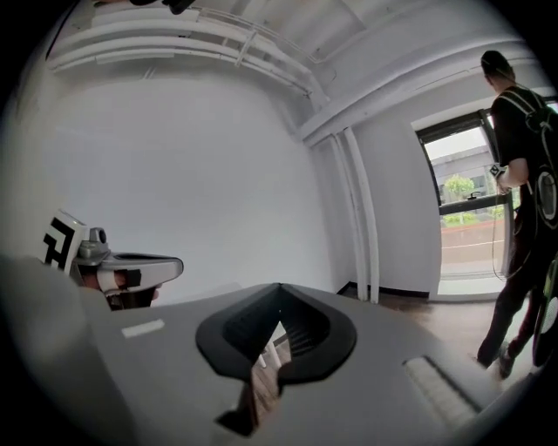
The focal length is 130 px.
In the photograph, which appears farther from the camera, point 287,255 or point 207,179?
point 287,255

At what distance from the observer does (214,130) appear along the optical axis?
839 mm

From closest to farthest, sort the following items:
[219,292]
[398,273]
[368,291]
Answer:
[219,292] < [398,273] < [368,291]

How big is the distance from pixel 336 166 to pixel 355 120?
54.2 centimetres

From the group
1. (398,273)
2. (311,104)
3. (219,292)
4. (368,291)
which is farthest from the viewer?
(311,104)

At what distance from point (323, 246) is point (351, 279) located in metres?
0.662

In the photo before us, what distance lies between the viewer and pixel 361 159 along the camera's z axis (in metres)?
1.120

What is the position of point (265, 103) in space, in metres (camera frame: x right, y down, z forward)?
(-0.202, -1.323, 1.193)

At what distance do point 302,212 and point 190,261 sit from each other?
1003mm

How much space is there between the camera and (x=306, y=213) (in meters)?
1.286

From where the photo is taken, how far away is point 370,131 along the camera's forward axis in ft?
3.421

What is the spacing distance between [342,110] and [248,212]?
3.907 feet

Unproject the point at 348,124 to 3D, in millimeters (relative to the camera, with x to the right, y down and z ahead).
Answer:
(651, -960, 1066)

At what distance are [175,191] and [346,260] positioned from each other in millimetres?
1801

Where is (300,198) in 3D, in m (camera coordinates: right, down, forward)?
(0.167, -0.212, 1.268)

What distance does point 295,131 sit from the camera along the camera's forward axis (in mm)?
1396

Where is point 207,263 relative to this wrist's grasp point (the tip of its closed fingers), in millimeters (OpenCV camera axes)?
(-466, 219, 620)

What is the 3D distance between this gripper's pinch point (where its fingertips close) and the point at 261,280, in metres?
0.920

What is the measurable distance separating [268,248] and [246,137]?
960mm

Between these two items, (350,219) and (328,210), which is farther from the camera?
(328,210)

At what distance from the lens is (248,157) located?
99.3 centimetres

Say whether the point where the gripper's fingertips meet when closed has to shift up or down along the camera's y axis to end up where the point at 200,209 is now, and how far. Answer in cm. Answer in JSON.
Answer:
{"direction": "up", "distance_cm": 11.8}

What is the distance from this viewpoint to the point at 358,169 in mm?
1136

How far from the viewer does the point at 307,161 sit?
142.9cm

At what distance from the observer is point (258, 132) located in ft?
3.552

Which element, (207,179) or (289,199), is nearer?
(207,179)

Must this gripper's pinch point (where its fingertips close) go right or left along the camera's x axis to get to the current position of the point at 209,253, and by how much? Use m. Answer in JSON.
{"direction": "left", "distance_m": 0.453}
